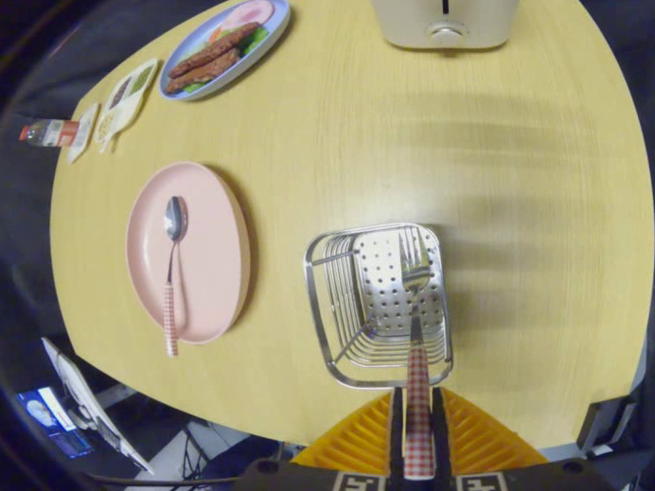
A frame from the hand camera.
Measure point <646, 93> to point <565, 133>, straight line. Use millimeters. approx. 638mm
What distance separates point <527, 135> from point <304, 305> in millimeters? approx. 271mm
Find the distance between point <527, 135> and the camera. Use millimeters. approx. 207mm
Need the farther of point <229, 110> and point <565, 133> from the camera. point <229, 110>
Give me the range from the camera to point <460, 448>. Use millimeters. approx. 72mm
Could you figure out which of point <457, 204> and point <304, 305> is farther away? point <304, 305>
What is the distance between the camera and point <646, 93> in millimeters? approx. 326mm
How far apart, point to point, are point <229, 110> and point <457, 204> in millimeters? approx. 285mm
